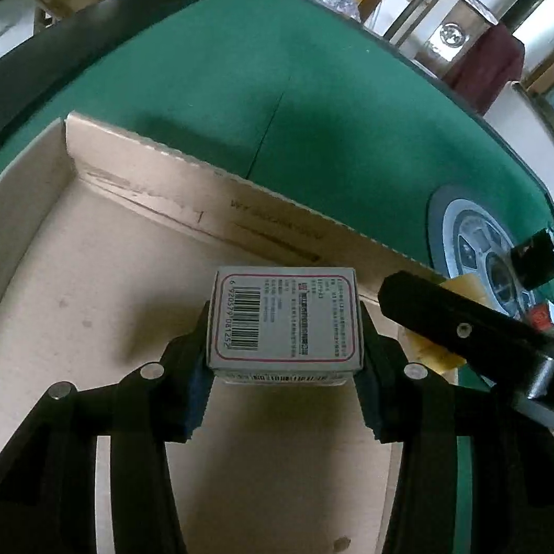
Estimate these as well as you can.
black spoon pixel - not found
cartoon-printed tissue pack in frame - no
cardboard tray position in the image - column 19, row 294
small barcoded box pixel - column 285, row 319
